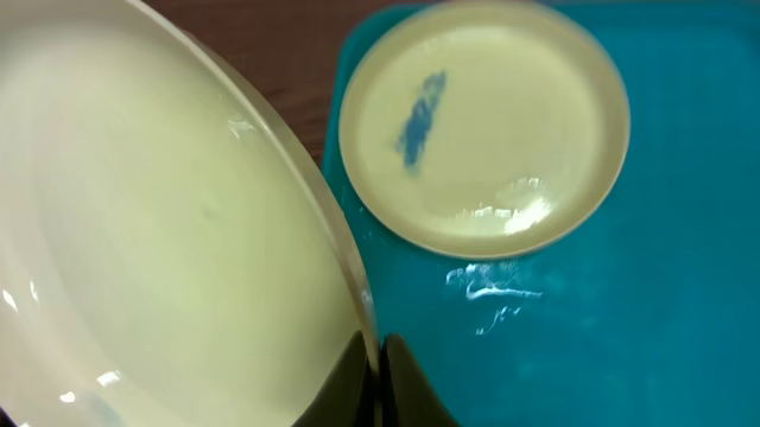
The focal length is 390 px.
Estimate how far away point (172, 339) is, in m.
0.126
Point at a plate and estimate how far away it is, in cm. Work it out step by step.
Location: (487, 116)
Edges: (340, 130), (628, 130)
Span in pixels = 628 - 340 = 288 px
Actual span ≈ 18.7 cm
Depth = focal length × actual span / span in pixels = 390 × 18.7 / 288 = 25.3 cm
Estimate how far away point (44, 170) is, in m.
0.119
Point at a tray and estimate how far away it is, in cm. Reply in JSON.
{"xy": [589, 333], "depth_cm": 23.2}
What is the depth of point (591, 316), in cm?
23.4
